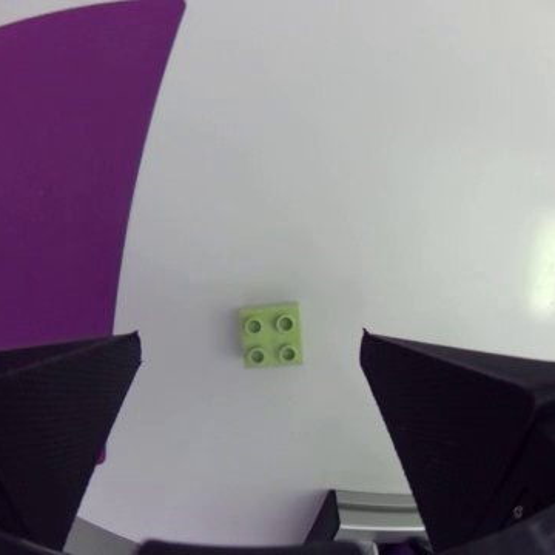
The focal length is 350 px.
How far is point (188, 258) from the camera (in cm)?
20.4
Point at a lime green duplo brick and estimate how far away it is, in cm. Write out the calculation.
Pixel: (269, 322)
Opposite edges: (242, 338), (299, 333)
Apparent size = sqrt((299 - 242)^2 + (338 - 333)^2) = 57 px
Real size ≈ 3.1 cm
Distance = focal length * real size / apparent size = 350 * 3.1 / 57 = 19.0 cm
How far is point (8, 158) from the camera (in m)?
0.221
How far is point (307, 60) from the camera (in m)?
0.195
